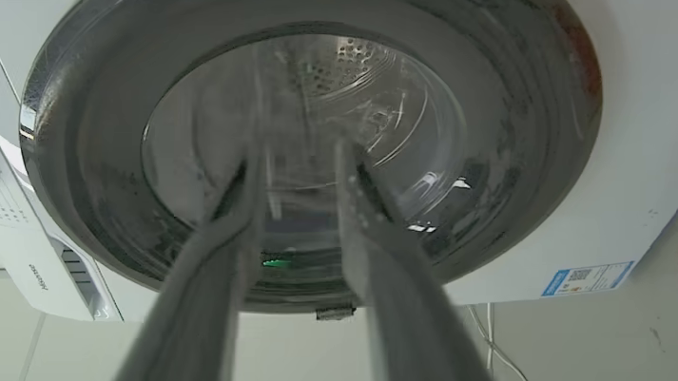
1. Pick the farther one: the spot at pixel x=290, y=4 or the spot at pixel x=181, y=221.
the spot at pixel x=181, y=221
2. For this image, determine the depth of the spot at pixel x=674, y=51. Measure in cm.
roughly 44.3 centimetres
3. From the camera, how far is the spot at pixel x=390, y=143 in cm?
roughly 49.5 centimetres
